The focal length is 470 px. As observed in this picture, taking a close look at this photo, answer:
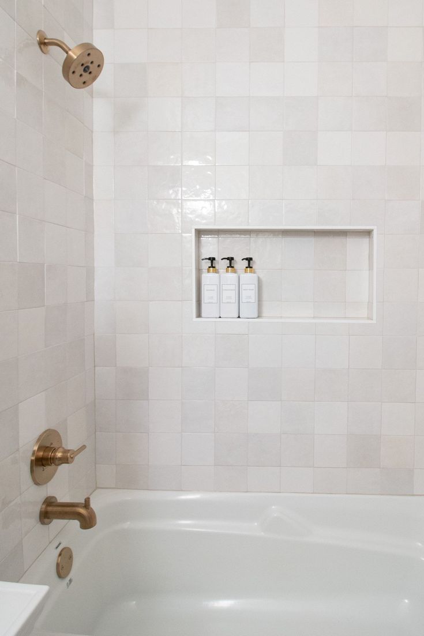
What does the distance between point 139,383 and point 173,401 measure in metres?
0.15

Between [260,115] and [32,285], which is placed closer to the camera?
[32,285]

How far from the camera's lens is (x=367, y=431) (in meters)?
1.77

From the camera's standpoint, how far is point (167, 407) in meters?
1.79

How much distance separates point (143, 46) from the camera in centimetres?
173

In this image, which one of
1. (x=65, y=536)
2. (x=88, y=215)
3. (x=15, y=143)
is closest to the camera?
(x=15, y=143)

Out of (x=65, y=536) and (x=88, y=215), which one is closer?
(x=65, y=536)

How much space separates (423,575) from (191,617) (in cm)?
82

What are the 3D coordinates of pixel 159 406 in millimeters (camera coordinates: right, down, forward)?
(-201, 340, 1789)

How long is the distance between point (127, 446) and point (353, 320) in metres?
0.99

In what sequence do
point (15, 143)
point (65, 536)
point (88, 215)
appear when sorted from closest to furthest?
point (15, 143)
point (65, 536)
point (88, 215)

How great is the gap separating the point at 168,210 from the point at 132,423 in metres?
0.82

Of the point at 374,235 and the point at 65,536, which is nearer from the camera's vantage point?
the point at 65,536

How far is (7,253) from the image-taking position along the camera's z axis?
3.79 ft

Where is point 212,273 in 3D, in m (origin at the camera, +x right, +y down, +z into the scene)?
(0.00, -0.17, 1.77)

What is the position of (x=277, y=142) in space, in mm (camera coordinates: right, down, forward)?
(243, -650, 1728)

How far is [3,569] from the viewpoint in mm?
1144

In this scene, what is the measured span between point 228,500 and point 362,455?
0.53 meters

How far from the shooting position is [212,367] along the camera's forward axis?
5.81 ft

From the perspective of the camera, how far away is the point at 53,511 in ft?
4.38

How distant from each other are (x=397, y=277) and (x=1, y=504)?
1.47 metres

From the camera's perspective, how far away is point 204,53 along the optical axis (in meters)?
1.72

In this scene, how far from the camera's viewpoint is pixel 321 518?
1732 millimetres
